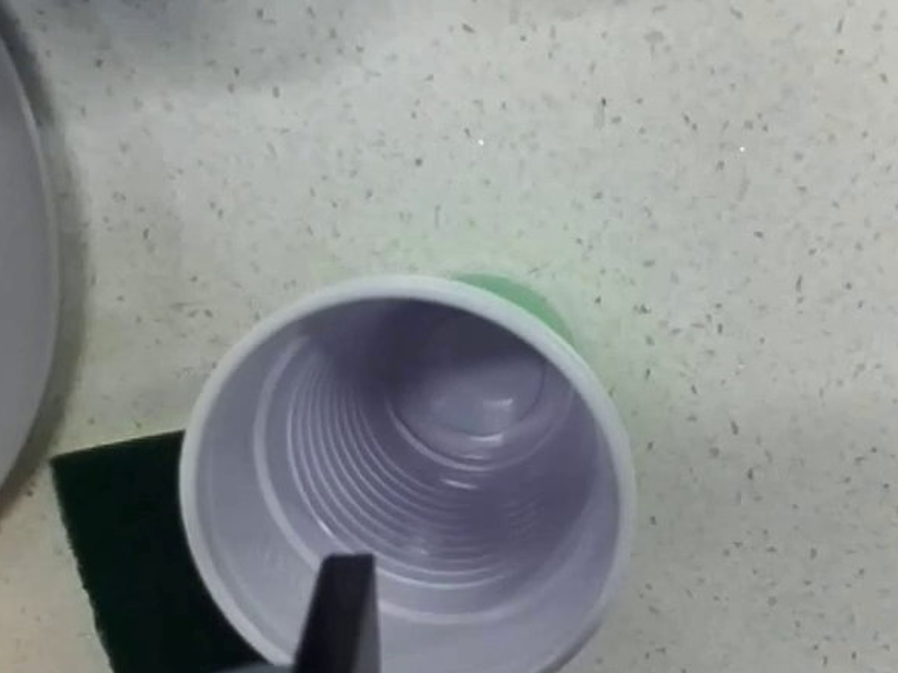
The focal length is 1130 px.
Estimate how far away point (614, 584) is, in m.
0.240
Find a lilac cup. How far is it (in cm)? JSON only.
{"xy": [474, 533], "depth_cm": 27.9}
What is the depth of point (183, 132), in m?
0.336
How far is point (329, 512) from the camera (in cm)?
26.1
